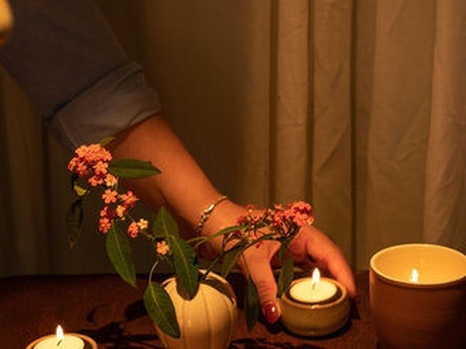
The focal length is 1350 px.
sensor-to-floral sprig at <169, 239> distance	97.9 centimetres
depth of the ceramic tealight holder at <421, 302>	97.1 centimetres
